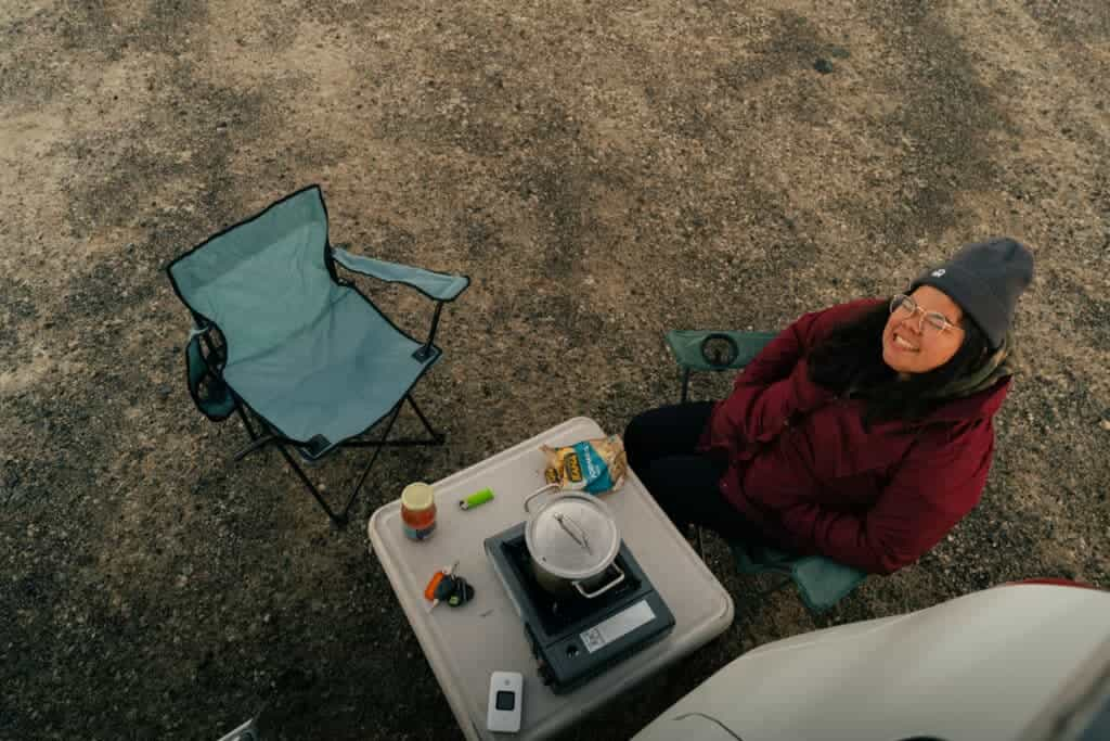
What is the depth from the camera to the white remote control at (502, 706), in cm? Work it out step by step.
Edge pixels: (508, 671), (502, 733)
True size parallel to the image plane ≈ 12.5 cm
Size in pixels = √((508 − 502)² + (733 − 671)²) = 62 px
Focal length ≈ 800 px
Distance = focal length × true size ÷ size in pixels = 800 × 12.5 ÷ 62 = 161.3 cm
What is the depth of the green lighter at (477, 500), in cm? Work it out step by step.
Edge pixels: (459, 506), (493, 491)
True size parallel to the image plane ≈ 8.8 cm
Size in pixels = √((493 − 459)² + (506 − 491)²) = 37 px
Distance = focal length × true size ÷ size in pixels = 800 × 8.8 ÷ 37 = 190.3 cm
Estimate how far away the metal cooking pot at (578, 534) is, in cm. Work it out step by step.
Edge pixels: (552, 484), (552, 592)
True size parallel to the image plane ≈ 21.6 cm
Size in pixels = 592 − 484 = 108 px
Distance = focal length × true size ÷ size in pixels = 800 × 21.6 ÷ 108 = 160.0 cm
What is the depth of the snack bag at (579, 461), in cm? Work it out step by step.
Edge pixels: (544, 465), (627, 465)
True size parallel to the image plane ≈ 19.8 cm
Size in pixels = 627 − 544 = 83 px
Distance = focal length × true size ÷ size in pixels = 800 × 19.8 ÷ 83 = 190.8 cm
